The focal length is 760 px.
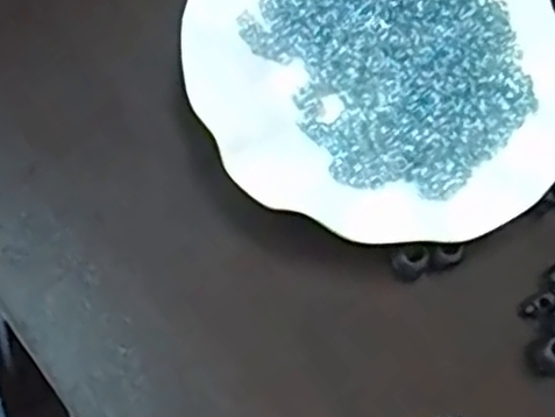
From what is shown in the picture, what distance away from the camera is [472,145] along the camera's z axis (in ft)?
1.144

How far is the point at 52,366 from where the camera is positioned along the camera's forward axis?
0.338 metres

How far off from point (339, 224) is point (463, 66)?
103 mm

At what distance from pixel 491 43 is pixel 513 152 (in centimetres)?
5.6

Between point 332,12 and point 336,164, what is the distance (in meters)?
0.081

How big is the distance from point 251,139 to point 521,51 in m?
0.144

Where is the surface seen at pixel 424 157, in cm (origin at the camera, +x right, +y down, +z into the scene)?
(6.5, -2.3, 34.4)

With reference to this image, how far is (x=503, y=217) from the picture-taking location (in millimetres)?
333

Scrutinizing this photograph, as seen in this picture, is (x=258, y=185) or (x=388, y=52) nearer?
(x=258, y=185)

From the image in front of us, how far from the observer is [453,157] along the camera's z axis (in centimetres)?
34.5

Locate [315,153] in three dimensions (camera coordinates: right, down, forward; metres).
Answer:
(0.017, -0.025, 0.342)

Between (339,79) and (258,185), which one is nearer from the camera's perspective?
(258,185)

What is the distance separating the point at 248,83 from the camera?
349 mm

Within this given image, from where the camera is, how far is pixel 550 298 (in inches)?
13.37

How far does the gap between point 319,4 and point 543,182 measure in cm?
13.3

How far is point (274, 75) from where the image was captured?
359mm

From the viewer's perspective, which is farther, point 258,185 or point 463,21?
point 463,21

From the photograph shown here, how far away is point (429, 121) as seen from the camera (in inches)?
13.84

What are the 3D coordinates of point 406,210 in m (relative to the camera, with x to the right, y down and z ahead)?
(0.055, 0.000, 0.334)

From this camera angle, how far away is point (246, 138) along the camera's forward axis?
32.9 cm

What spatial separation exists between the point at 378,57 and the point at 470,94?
0.046 metres
